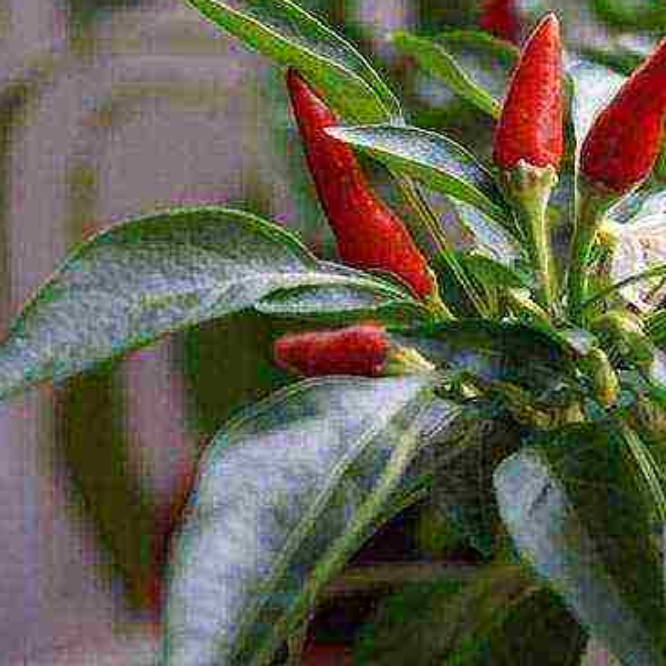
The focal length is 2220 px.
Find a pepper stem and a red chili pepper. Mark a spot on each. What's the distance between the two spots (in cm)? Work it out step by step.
Pepper stem: pixel (535, 221), depth ≈ 29.7 cm
Red chili pepper: pixel (354, 199), depth ≈ 30.7 cm
Offset across the image ≈ 2.5 cm
Depth offset = 30.7 - 29.7 = 1.0 cm
Straight-line distance = sqrt(offset across the image^2 + depth offset^2) = sqrt(2.5^2 + 1.0^2) = 2.7 cm
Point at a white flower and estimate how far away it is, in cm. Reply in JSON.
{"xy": [646, 256], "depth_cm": 32.4}
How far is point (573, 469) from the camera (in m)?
0.275
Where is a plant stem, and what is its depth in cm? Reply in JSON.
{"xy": [584, 245], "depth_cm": 30.2}
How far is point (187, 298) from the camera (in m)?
0.270
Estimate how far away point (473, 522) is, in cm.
29.8
